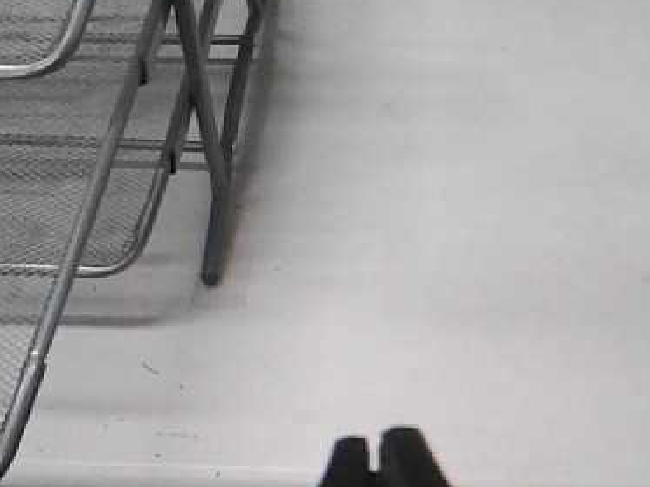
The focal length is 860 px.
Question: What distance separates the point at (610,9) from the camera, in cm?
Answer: 60.3

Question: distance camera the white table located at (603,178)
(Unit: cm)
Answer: 50.9

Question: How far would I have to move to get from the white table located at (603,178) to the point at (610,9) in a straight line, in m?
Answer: 0.161

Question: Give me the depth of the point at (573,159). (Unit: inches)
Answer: 20.5

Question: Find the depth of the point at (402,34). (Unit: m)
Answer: 0.605

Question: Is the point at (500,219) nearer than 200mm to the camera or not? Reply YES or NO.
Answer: NO.

